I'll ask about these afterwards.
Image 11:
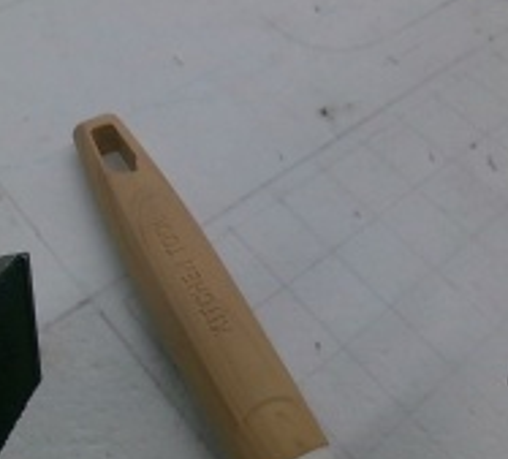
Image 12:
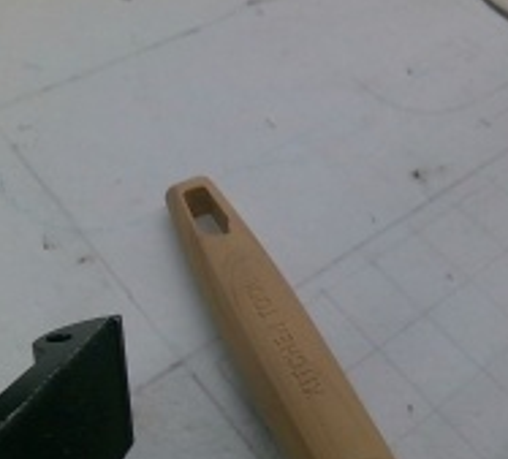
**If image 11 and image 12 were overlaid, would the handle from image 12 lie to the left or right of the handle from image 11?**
Right

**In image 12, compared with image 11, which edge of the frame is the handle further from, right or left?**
Left

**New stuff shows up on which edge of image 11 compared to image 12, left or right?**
Right

